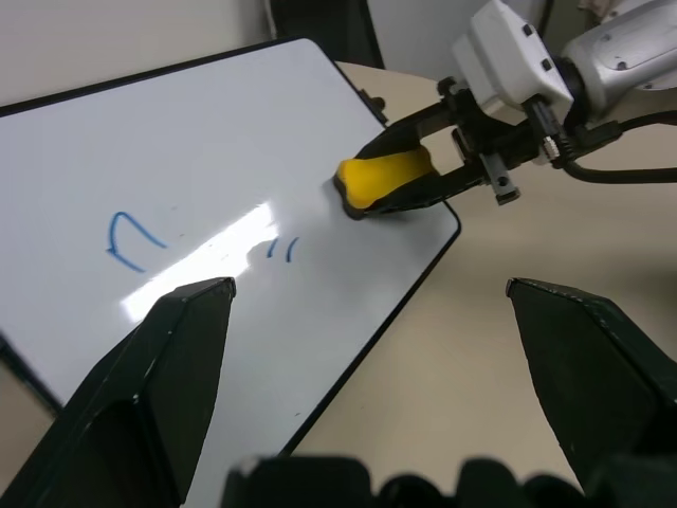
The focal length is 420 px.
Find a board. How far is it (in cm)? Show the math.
Pixel: (153, 182)
Edges: (78, 90), (328, 399)
Size in the image = sqrt((328 - 78)**2 + (399 - 90)**2) = 397 px
True size ~ 18.8 cm
Distance from the camera = focal length * true size / size in the image = 420 * 18.8 / 397 = 19.9 cm
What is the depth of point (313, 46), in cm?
29.7
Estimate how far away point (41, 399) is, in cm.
14.5
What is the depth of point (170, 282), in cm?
18.3
